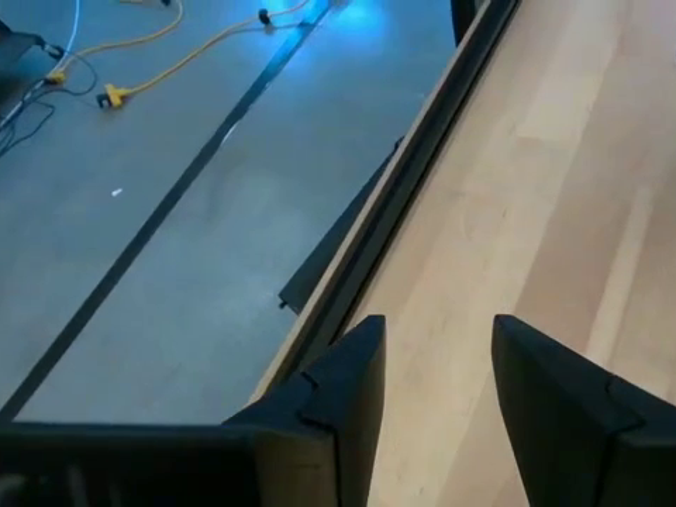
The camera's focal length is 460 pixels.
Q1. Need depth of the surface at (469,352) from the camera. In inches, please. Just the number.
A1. 10.9

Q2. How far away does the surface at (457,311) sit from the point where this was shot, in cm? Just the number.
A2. 29.3

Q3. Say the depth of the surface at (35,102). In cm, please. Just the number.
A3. 241.3

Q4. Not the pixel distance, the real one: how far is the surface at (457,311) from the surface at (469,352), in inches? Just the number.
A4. 1.1

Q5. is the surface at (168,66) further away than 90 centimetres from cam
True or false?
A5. True.

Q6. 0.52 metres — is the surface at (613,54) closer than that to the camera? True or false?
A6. True.

